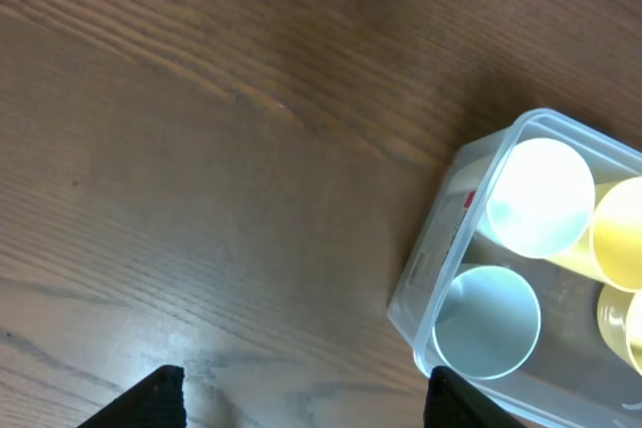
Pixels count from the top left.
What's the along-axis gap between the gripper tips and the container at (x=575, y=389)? Close to 22.2 centimeters.
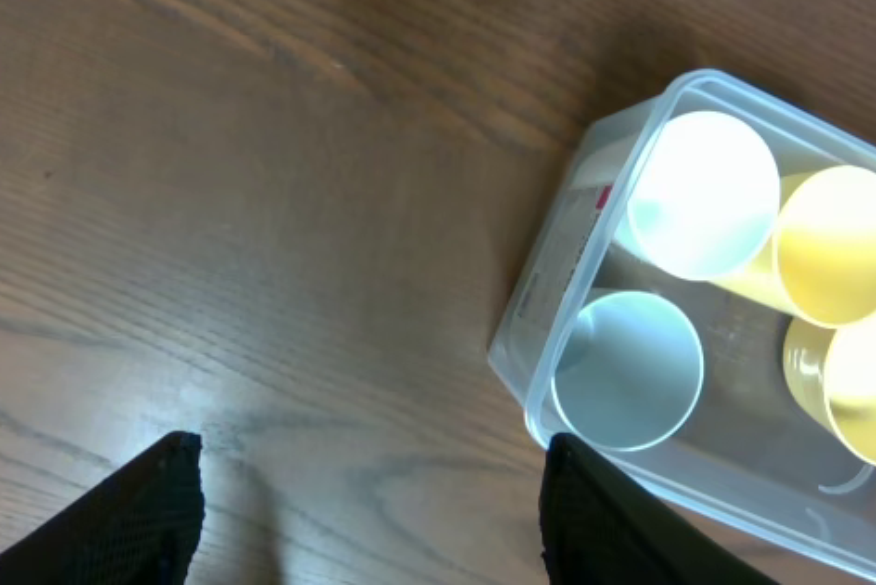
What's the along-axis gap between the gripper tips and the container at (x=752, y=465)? Close to 22.2 centimeters.
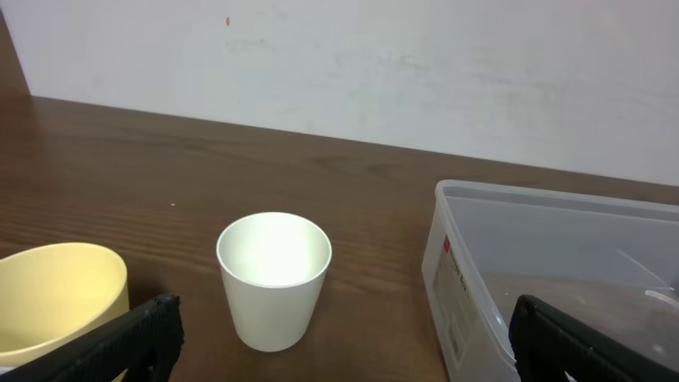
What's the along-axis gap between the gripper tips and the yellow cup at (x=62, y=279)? Close to 10.0 centimeters.
